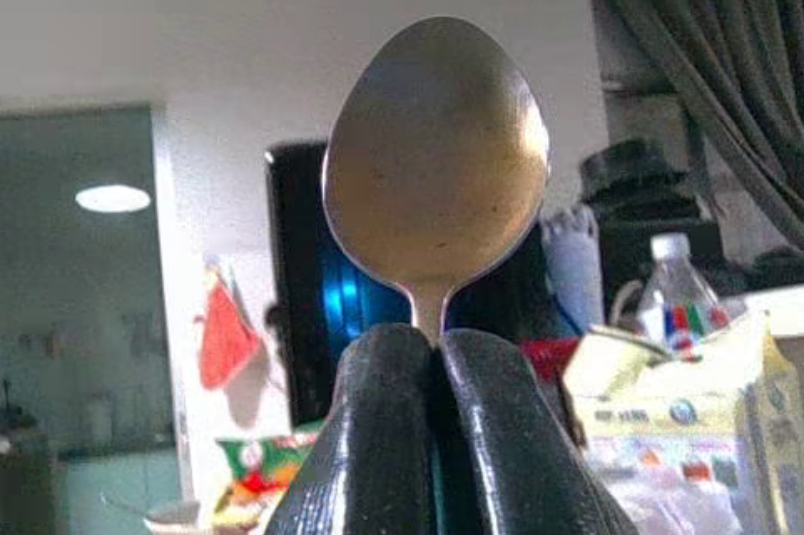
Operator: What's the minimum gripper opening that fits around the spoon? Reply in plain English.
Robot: To fit around the spoon, the fingers should spread 4.7 centimeters.
